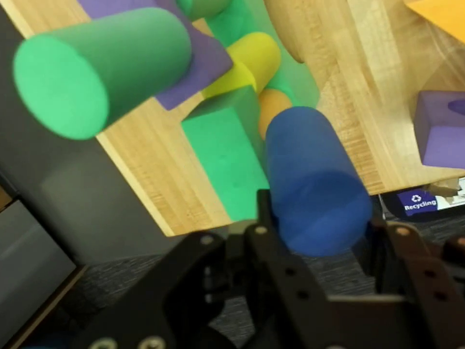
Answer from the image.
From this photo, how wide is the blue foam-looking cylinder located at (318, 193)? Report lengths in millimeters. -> 42 mm
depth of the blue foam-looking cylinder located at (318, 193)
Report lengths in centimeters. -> 14.4 cm
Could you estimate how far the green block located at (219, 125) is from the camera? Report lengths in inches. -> 7.7 in
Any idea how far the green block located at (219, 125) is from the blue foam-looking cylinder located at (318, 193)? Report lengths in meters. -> 0.076 m
